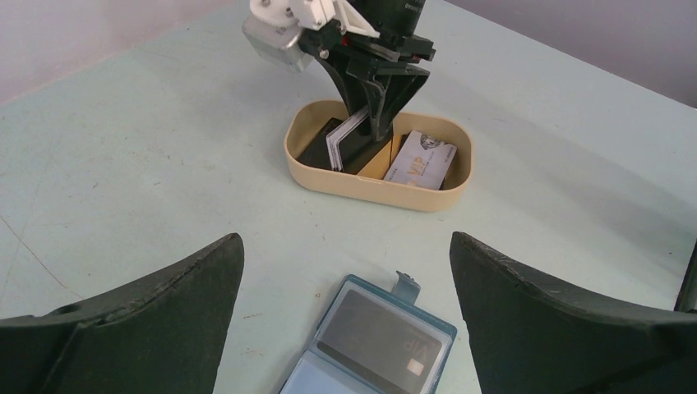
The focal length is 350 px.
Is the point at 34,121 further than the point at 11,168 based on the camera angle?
Yes

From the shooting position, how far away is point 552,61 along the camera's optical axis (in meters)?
0.516

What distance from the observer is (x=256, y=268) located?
1.062ft

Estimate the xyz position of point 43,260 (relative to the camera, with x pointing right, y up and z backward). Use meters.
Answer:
(-0.281, -0.057, -0.320)

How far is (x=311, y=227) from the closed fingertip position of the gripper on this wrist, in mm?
203

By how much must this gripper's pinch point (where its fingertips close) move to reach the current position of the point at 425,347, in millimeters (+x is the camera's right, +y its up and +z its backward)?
(60, -99, -125)

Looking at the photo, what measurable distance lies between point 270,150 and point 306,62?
0.655 feet

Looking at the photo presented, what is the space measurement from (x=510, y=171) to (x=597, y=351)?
36.8cm

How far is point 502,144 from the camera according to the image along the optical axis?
419mm

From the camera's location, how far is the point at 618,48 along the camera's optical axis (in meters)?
0.538

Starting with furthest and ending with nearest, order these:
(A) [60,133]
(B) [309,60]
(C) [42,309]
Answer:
1. (A) [60,133]
2. (C) [42,309]
3. (B) [309,60]

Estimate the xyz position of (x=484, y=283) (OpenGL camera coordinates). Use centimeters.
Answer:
(4.3, -2.7, -11.2)

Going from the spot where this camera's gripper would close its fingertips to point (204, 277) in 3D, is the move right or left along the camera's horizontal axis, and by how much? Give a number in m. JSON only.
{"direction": "left", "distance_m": 0.043}

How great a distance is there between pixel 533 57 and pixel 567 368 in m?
0.563

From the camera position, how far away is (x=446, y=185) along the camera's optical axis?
0.366 m

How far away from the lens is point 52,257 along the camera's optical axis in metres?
0.322

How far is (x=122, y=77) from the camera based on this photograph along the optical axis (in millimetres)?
466

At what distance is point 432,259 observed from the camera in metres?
0.334

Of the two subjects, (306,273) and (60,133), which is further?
(60,133)

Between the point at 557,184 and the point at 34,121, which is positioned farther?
the point at 34,121

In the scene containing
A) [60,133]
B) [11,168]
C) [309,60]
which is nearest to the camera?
[309,60]

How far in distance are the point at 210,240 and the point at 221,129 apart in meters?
0.148

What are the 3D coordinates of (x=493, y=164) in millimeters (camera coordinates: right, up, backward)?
(163, 39, -401)

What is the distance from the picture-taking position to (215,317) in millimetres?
117

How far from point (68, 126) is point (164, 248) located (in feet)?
0.725

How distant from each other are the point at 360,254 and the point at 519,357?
0.814ft

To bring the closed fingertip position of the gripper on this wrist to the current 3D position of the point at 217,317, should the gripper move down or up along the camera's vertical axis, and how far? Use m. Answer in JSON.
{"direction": "down", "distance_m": 0.022}
